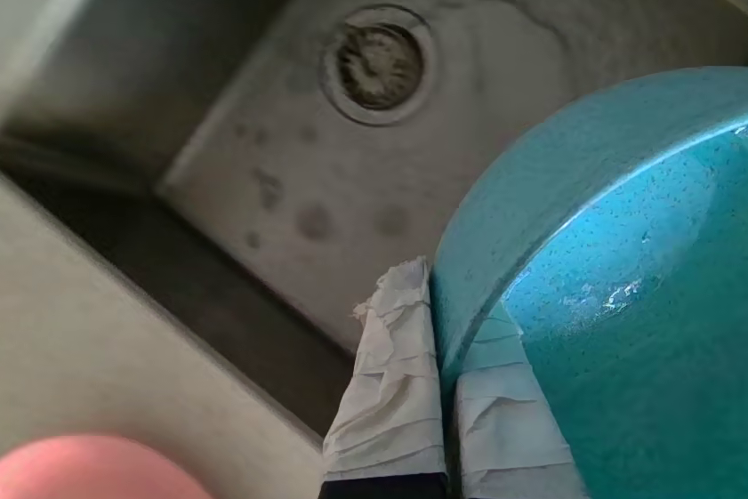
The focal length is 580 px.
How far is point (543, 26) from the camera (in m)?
0.51
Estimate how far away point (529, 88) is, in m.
0.52
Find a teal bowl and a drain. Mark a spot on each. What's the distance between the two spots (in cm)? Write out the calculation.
Teal bowl: at (695, 232), depth ≈ 14.8 cm
Drain: at (379, 63), depth ≈ 53.6 cm
Difference in the image plane ≈ 22.0 cm
Depth difference = 53.6 - 14.8 = 38.8 cm
Distance = sqrt(difference in the image plane^2 + depth difference^2) = sqrt(22.0^2 + 38.8^2) = 44.6 cm
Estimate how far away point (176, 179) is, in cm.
56.5
